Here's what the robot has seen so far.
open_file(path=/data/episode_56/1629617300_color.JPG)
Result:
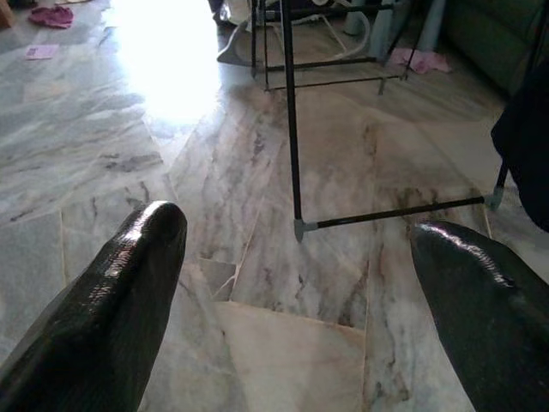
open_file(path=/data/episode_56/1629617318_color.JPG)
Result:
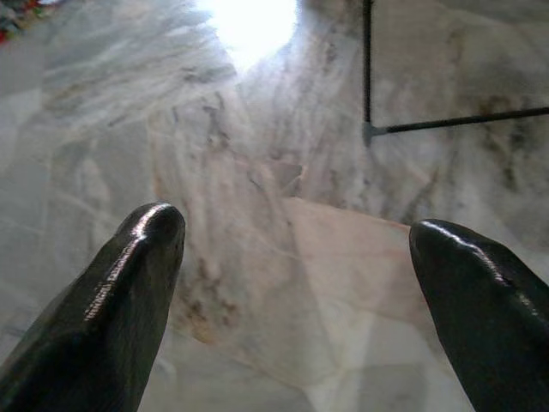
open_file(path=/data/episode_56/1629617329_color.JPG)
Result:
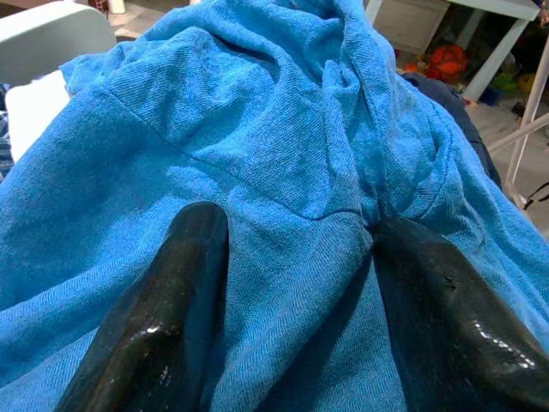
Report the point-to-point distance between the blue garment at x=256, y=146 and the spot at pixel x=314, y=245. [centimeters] Just about 3.5 cm.
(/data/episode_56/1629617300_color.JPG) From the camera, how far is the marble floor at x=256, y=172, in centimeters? Its depth is about 101.2 cm.
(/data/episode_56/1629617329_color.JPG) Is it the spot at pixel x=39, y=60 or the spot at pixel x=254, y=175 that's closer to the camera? That would be the spot at pixel x=254, y=175.
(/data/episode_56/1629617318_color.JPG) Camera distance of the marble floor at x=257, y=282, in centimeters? 73.2 cm, roughly.
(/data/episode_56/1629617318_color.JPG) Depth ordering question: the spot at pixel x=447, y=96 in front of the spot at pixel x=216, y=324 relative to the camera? no
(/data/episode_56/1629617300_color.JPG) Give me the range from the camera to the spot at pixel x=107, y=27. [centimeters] Close to 157.4 cm.
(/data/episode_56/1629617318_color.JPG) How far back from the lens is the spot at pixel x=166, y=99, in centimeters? The camera is 105.0 cm from the spot at pixel x=166, y=99.
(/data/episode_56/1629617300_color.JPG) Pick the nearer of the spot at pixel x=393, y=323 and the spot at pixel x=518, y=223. Looks like the spot at pixel x=393, y=323.
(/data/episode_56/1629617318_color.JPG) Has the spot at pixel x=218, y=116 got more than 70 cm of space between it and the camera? yes
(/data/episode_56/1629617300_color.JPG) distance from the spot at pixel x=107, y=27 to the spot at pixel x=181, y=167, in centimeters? 102.7 cm
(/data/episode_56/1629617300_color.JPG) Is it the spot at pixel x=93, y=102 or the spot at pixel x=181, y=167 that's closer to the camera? I'd say the spot at pixel x=181, y=167.
